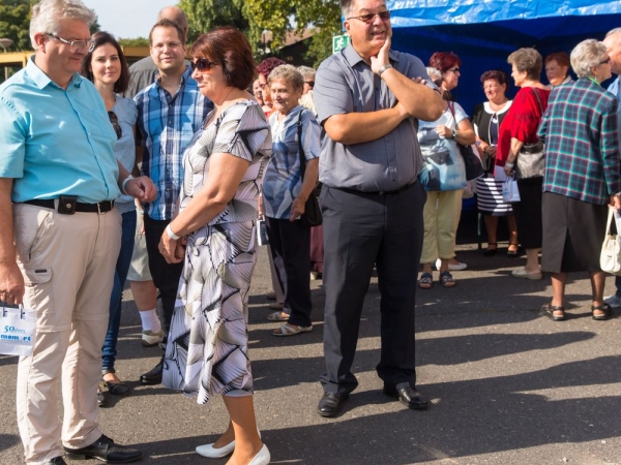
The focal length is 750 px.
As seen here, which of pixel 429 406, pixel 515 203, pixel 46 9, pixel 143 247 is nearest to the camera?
pixel 46 9

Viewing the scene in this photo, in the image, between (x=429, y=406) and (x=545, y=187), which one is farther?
(x=545, y=187)

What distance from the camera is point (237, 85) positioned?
3.24m

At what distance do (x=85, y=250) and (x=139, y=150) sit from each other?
4.80 feet

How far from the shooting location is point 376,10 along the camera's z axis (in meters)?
3.72

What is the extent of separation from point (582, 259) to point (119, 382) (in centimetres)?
341

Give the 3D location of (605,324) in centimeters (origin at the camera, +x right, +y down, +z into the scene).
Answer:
(217, 68, 554)

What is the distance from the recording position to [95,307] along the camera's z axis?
11.1 feet

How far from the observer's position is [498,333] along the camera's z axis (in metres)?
5.37

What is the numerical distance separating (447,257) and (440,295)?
0.47 metres

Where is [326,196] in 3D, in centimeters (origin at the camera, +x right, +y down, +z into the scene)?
(9, -19, 398)

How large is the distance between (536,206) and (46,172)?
5251 mm

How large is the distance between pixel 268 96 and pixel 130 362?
111 inches

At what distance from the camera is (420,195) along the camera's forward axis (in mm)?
4033

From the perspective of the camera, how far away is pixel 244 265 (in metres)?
3.25

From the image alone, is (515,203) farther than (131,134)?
Yes

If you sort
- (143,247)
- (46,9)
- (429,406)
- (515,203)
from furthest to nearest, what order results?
(515,203)
(143,247)
(429,406)
(46,9)

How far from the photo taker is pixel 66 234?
310 cm

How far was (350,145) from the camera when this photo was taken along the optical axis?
382 centimetres

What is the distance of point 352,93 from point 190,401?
1.92 m

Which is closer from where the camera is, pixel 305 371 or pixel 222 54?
pixel 222 54

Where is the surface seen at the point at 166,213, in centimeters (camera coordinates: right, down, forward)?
(-83, -11, 425)

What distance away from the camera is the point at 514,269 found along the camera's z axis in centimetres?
746
